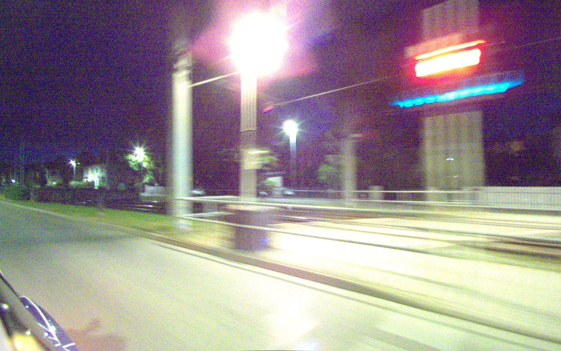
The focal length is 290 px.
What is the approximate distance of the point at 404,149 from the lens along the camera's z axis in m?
19.9

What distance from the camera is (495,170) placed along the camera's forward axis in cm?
3843

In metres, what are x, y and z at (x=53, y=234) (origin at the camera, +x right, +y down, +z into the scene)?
(-6.43, 1.69, 8.44)

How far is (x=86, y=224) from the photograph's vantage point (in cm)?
1022

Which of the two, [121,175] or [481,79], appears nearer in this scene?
[481,79]

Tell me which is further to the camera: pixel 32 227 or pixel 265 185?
pixel 265 185

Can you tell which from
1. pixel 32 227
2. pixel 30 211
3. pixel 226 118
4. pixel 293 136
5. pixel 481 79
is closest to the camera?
pixel 481 79

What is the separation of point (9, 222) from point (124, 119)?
36489 millimetres

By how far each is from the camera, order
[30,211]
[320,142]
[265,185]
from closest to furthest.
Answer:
[30,211] < [265,185] < [320,142]

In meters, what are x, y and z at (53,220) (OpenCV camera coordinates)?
(-9.15, 1.83, 11.98)

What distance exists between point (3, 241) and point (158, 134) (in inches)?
1598

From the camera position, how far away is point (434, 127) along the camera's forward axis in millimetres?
32863

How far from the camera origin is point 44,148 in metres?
31.2

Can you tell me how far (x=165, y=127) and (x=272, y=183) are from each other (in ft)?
68.7

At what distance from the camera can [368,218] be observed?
35.9 feet

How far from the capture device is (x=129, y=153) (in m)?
46.0

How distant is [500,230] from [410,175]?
532 inches

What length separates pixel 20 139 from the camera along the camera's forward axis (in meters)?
29.6

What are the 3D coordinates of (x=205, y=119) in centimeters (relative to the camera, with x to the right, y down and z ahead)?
(-872, -662, 3585)

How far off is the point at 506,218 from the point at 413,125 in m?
29.1

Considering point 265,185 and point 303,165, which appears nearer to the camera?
point 265,185

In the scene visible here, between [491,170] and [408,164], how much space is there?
3337 centimetres

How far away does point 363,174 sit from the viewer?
21.9 m
